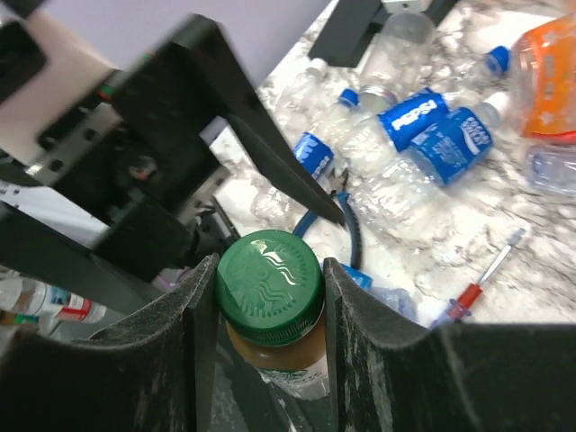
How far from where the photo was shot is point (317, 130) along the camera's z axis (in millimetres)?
580

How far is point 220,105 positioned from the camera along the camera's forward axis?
0.586 feet

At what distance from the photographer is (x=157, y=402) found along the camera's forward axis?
70 millimetres

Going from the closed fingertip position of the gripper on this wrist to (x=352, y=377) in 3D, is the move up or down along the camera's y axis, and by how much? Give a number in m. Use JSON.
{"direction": "down", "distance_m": 0.021}

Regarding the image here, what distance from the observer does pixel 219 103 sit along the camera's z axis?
17.8cm

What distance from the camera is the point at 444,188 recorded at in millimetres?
425

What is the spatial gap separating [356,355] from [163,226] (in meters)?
0.154

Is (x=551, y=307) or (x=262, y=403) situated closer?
(x=551, y=307)

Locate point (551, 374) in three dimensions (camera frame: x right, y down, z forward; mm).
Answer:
(23, 14, 31)

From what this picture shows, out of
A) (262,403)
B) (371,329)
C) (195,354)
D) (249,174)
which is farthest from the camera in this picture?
(249,174)

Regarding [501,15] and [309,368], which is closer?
[309,368]

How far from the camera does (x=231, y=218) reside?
629mm

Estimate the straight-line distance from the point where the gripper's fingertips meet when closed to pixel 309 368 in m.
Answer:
0.043

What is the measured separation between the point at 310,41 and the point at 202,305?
0.683 m

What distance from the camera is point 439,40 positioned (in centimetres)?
50.6

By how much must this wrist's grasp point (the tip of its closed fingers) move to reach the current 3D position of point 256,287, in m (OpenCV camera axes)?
(-0.006, 0.005, -0.026)

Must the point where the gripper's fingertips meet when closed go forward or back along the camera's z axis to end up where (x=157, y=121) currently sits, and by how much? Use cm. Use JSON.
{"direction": "forward", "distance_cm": 2.4}

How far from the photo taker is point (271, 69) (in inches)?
30.19

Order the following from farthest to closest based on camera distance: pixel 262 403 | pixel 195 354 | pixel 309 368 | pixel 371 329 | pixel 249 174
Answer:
pixel 249 174
pixel 262 403
pixel 309 368
pixel 195 354
pixel 371 329

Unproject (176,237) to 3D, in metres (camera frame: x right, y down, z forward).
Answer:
(-0.069, 0.011, 0.214)

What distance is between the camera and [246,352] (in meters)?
0.135

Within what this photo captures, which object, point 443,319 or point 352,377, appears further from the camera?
point 443,319

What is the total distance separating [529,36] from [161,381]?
40.0 centimetres

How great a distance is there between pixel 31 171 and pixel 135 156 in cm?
4.6

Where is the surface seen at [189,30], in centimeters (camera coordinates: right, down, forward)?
(-4.6, -8.6, 15.9)

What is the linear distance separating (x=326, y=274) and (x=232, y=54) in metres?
0.114

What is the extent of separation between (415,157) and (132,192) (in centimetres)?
31.8
